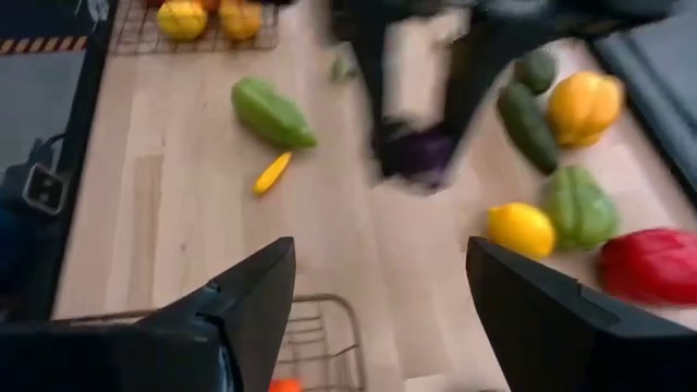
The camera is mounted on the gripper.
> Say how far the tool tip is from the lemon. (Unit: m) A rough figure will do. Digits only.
0.30
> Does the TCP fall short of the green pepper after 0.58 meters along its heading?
No
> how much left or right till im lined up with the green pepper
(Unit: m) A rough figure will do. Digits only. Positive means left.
-0.23
